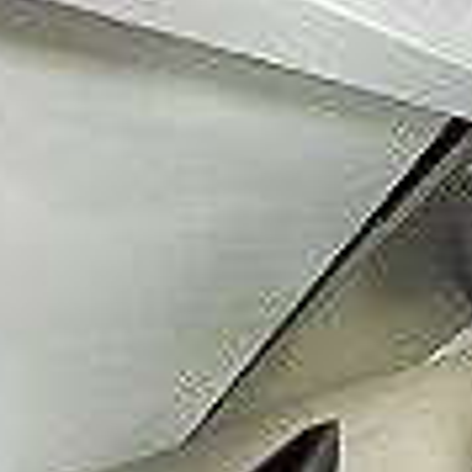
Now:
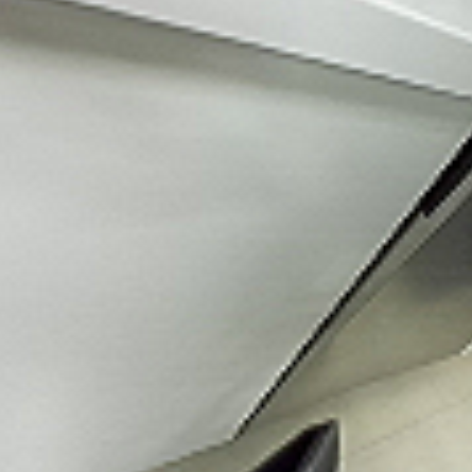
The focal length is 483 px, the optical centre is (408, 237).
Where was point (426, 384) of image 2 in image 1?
[389, 392]
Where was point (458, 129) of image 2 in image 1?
[420, 137]
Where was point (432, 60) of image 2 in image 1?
[389, 66]
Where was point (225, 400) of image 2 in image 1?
[176, 403]
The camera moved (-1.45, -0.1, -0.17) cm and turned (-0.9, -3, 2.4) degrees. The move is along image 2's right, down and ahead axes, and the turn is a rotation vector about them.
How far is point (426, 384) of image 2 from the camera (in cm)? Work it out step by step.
In image 1: (389, 392)
Lens distortion: small
Corrected for the turn = (389, 392) rotated by (0.9, 3, -2.4) degrees = (421, 384)
Shift in x = 421 - 426 = -5 px, too small to triangulate
Estimated depth ≈ 129.0 cm
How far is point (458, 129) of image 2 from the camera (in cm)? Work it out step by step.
In image 1: (420, 137)
Lens distortion: small
Corrected for the turn = (420, 137) rotated by (0.9, 3, -2.4) degrees = (441, 128)
Shift in x = 441 - 458 = -17 px
Pixels from centre = 441 - 408 = 33 px
Depth = (focal length × move right - pixels from centre × move ahead) / shift = (483 × (-1.45) - 33 × (-0.17)) / (-17) = (-700.35 - (-5.61)) / (-17) = -694.74 / (-17) = 40.9 cm
